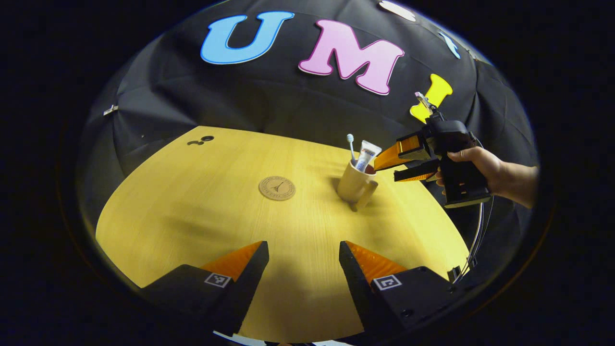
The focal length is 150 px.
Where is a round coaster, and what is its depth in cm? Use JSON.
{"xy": [276, 188], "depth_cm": 35.8}
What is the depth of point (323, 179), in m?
0.44
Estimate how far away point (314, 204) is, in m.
0.34
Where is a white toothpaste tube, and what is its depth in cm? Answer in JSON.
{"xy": [370, 150], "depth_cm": 32.4}
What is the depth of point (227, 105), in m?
0.49
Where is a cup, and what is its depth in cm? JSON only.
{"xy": [357, 185], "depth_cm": 35.8}
